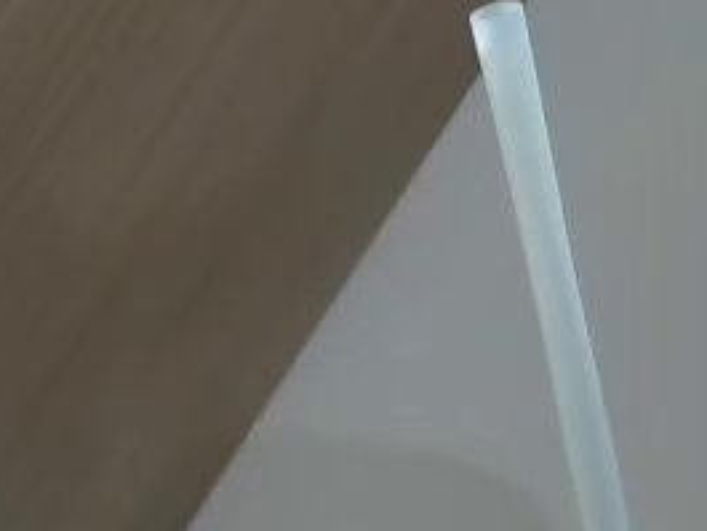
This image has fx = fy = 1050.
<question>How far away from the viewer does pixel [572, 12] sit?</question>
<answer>~758 millimetres</answer>
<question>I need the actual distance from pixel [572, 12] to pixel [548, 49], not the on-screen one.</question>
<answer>~31 millimetres</answer>
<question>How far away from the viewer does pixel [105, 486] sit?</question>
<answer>~633 millimetres</answer>
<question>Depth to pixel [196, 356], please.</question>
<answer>~644 millimetres</answer>
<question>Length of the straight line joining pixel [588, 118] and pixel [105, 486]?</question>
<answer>~407 millimetres</answer>
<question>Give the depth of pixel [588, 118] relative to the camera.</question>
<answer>~740 millimetres</answer>
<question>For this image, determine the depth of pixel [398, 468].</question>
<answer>~738 millimetres</answer>
